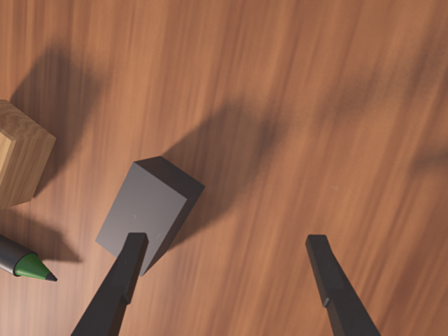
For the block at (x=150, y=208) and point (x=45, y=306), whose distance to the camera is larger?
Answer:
point (x=45, y=306)
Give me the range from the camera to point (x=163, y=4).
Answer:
136 millimetres
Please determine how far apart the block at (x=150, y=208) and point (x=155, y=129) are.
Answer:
49 millimetres
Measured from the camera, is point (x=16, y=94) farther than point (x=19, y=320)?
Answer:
nope
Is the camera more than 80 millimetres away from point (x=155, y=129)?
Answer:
yep
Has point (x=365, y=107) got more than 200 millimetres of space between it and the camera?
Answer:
nope
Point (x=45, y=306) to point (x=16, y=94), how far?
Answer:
162 millimetres
